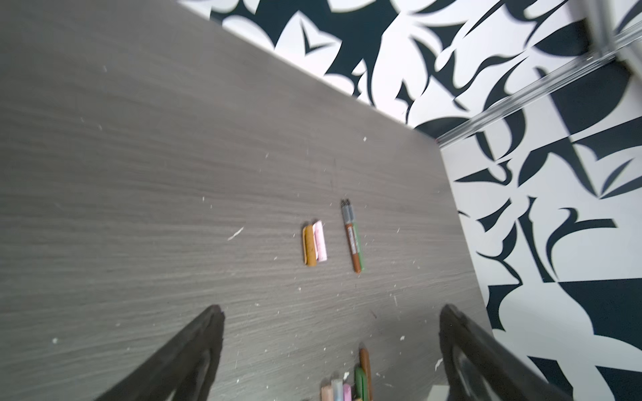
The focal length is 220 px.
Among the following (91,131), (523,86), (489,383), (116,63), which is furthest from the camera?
(523,86)

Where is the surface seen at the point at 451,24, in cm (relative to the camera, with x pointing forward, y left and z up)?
(47.3, -25.7, 32.9)

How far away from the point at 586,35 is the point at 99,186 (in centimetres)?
94.1

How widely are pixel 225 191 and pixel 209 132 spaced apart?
8.3cm

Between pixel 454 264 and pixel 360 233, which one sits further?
pixel 454 264

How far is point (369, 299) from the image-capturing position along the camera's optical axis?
38.7 cm

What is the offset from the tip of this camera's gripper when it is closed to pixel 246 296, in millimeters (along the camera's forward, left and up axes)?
(180, 100, -70)

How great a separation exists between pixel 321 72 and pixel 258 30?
15.6 cm

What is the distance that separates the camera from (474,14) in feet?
1.507

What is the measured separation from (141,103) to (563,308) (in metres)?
0.930

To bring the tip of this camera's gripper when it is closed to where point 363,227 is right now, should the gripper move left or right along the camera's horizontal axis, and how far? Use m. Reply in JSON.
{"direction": "right", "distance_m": 0.068}

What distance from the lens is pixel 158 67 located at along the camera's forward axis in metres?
0.301

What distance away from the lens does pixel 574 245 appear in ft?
1.806

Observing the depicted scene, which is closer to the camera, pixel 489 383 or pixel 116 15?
pixel 489 383

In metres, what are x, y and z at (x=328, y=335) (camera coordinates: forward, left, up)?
(0.321, 0.001, -0.193)

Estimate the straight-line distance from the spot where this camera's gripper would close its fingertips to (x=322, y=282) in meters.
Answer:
0.261

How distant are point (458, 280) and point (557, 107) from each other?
51.5 cm

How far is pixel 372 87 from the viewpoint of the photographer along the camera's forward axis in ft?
1.956

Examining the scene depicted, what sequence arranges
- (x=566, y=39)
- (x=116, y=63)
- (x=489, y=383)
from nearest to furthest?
(x=489, y=383) → (x=116, y=63) → (x=566, y=39)

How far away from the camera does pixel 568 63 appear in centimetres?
58.4

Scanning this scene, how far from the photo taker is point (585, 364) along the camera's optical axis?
514 millimetres

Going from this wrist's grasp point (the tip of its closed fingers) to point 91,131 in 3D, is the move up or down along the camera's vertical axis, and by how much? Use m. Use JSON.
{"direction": "up", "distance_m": 0.110}

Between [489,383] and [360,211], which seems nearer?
[489,383]

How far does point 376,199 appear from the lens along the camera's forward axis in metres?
0.488

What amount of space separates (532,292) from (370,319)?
0.529 metres

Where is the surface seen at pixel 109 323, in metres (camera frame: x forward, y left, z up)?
(0.201, 0.197, -0.111)

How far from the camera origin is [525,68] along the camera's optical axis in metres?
0.590
